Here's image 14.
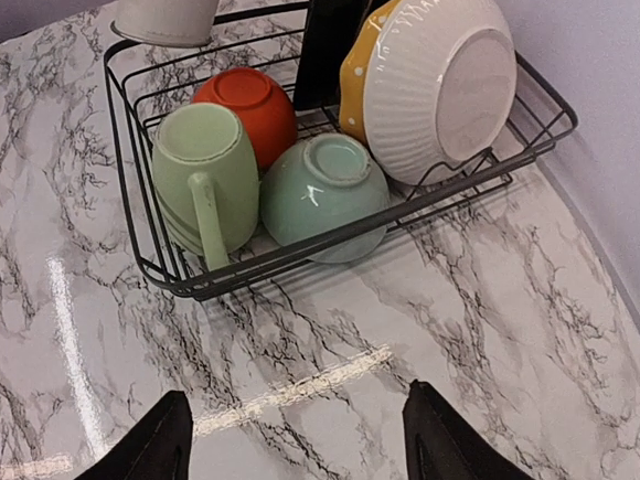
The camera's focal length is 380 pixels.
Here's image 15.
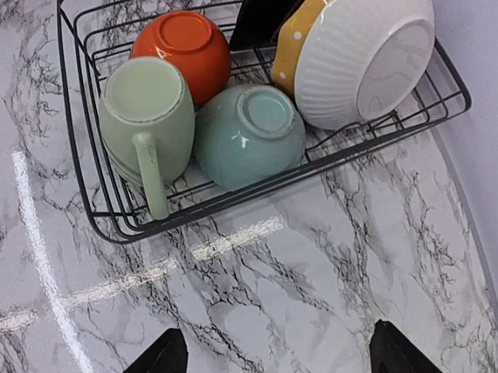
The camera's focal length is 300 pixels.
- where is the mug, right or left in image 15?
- Left.
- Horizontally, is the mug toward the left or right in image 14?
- Left.
